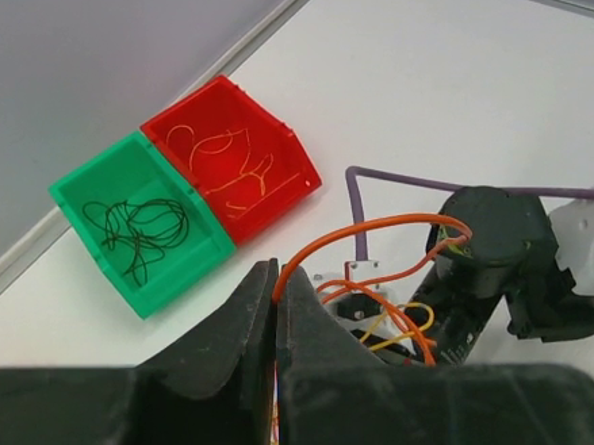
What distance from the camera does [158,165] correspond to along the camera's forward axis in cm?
57.6

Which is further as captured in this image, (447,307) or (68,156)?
(68,156)

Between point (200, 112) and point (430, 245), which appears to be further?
point (200, 112)

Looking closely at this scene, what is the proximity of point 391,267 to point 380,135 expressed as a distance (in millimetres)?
182

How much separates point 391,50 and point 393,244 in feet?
1.019

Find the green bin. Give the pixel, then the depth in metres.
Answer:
[142, 223], 0.627 metres

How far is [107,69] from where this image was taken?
64.2 centimetres

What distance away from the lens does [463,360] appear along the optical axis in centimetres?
37.5

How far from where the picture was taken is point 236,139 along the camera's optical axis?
0.664 meters

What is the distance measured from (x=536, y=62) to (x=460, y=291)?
17.80 inches

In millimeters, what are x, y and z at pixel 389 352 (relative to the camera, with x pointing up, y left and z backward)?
(-82, -58, -335)

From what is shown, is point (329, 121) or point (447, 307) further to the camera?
point (329, 121)

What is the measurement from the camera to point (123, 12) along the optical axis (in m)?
0.622

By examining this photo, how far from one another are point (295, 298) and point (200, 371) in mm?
39

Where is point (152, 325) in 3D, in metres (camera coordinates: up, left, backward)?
(-0.108, 0.152, -0.559)

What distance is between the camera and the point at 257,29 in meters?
0.797

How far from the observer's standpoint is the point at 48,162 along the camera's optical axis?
0.637 metres

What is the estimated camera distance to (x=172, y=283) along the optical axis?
543 mm
